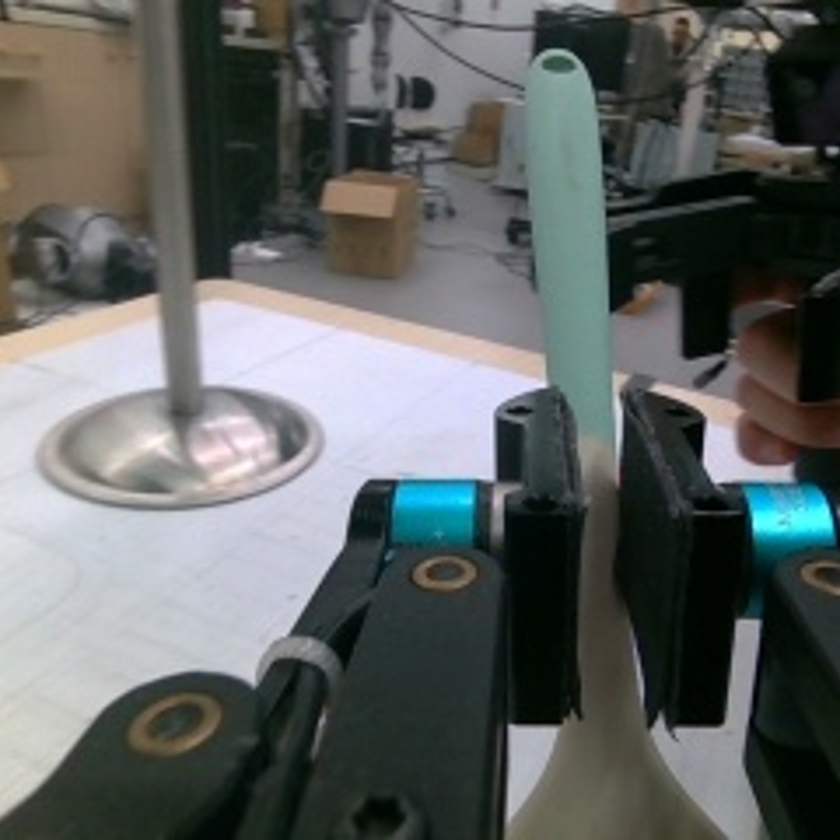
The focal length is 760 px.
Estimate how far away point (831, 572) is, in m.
0.070
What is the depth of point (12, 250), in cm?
222.3
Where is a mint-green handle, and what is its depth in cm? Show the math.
Pixel: (565, 190)
Edges: (535, 250), (602, 247)
Apparent size = √((602 − 535)² + (250 − 247)²) = 67 px
Physical size ≈ 1.1 cm
Depth = focal length × physical size / apparent size = 760 × 1.1 / 67 = 12.5 cm
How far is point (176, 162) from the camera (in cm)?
36.5
